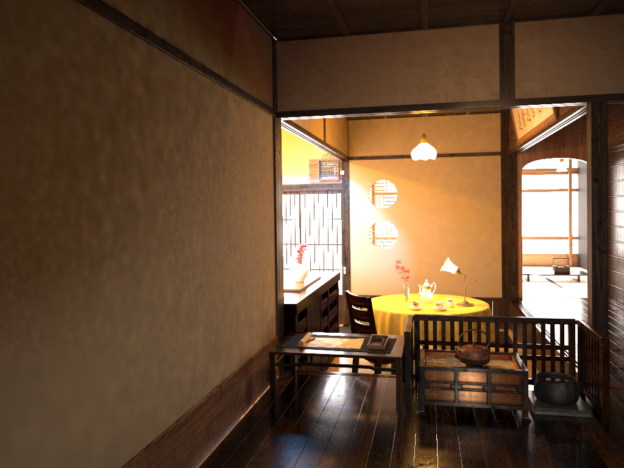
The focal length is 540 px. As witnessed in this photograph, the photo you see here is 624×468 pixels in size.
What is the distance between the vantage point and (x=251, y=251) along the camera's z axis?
3599mm

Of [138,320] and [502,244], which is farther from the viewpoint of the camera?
[502,244]

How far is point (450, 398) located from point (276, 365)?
3.73 feet

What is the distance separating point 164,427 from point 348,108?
2.62 metres

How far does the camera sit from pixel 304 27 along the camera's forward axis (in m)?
3.92

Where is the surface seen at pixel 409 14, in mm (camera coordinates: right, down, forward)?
(664, -1390, 3691)

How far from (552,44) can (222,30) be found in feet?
7.55

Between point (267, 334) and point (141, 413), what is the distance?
5.80ft

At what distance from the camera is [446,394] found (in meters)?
3.36

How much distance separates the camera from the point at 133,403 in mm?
2152

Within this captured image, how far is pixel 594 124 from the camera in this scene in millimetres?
3736

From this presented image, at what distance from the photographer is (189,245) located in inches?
105

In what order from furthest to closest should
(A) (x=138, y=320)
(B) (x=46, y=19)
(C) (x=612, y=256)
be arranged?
1. (C) (x=612, y=256)
2. (A) (x=138, y=320)
3. (B) (x=46, y=19)

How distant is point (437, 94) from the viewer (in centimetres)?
396

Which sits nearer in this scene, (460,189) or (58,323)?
(58,323)

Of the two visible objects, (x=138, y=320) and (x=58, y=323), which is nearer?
(x=58, y=323)

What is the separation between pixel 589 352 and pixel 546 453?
980 millimetres

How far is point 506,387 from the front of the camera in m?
3.29

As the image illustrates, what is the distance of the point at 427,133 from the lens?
25.5 ft

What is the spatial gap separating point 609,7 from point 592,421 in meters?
2.66

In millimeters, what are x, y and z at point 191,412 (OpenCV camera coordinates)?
(-590, 946, 2637)

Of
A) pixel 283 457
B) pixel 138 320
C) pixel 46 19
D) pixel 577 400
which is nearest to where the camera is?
pixel 46 19

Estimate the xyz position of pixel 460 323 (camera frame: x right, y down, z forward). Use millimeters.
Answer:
(1076, 761, 3917)
